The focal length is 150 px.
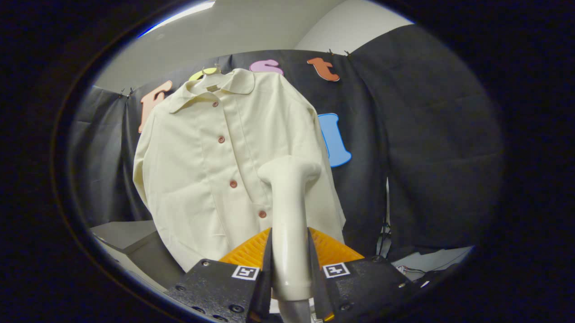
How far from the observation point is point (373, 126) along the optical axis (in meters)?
0.726

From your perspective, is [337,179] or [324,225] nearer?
[324,225]

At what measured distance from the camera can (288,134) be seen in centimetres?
30.9

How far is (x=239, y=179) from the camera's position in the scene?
263mm

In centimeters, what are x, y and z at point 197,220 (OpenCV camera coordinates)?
(-17.5, 12.6, 22.4)

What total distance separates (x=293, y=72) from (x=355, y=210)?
967mm

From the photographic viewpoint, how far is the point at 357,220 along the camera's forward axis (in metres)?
0.701

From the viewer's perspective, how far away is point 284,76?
27.99 inches

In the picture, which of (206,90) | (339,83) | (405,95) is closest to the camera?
(206,90)

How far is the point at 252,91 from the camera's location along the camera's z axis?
0.314 meters

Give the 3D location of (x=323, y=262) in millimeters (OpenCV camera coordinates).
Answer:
(23, 77, 75)

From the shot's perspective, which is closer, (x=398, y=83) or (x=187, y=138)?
(x=187, y=138)

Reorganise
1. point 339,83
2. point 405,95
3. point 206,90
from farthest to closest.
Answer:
1. point 339,83
2. point 405,95
3. point 206,90

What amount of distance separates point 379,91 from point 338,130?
0.479 metres

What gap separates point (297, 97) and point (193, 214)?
37.7 centimetres

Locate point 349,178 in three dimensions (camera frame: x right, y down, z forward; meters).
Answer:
(0.311, 0.095, 0.701)

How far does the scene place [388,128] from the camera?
0.729m

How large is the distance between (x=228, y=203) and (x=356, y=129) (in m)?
0.745

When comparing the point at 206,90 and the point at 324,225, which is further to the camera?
the point at 206,90

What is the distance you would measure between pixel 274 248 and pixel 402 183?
3.079ft

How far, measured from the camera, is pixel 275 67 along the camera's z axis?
71.2 centimetres

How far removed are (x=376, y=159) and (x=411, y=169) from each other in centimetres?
23.6

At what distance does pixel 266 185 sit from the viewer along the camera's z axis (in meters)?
0.269
